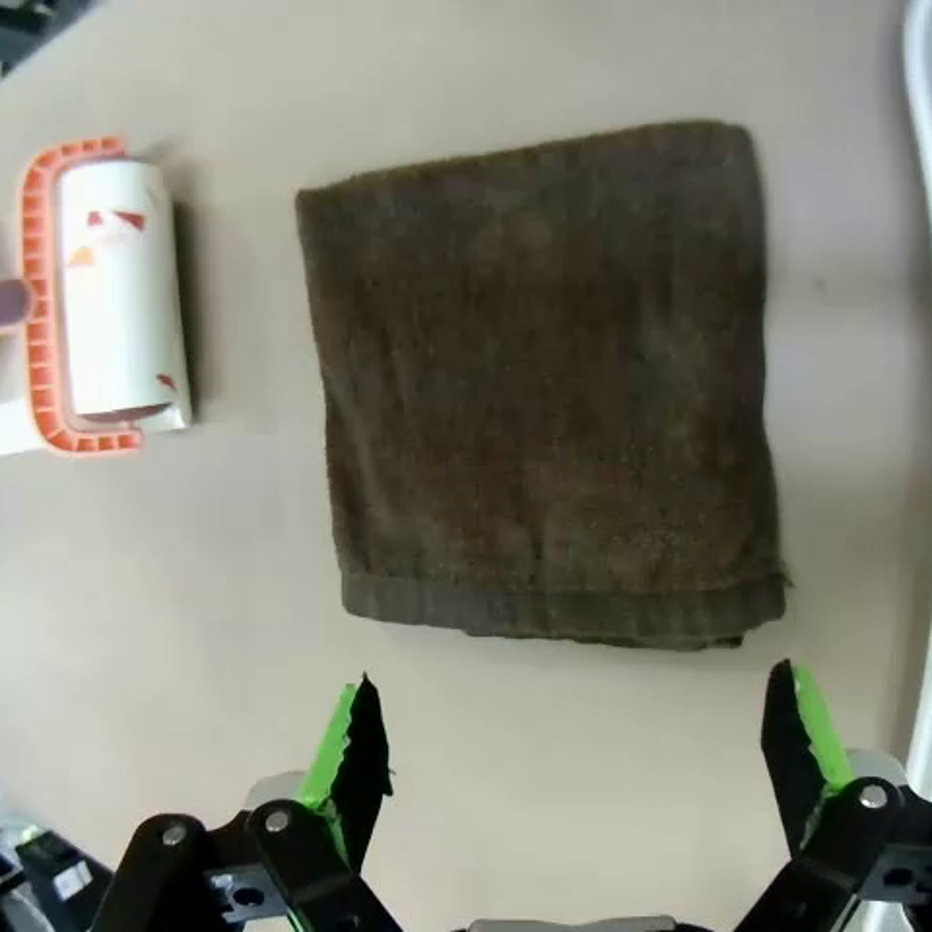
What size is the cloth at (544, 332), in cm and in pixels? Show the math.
Real size ≈ 15.8 cm
Endpoints: (524, 149), (580, 641)
Size in the image = √((580 - 524)² + (641 - 149)²) = 495 px
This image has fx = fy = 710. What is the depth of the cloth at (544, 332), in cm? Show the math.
Distance from the camera = focal length · real size / size in the image = 710 · 15.8 / 495 = 22.7 cm
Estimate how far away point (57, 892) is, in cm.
157.7
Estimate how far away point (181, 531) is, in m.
0.328
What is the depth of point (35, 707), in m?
0.465
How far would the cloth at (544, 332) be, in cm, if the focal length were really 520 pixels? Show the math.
Distance from the camera = focal length · real size / size in the image = 520 · 15.8 / 495 = 16.6 cm
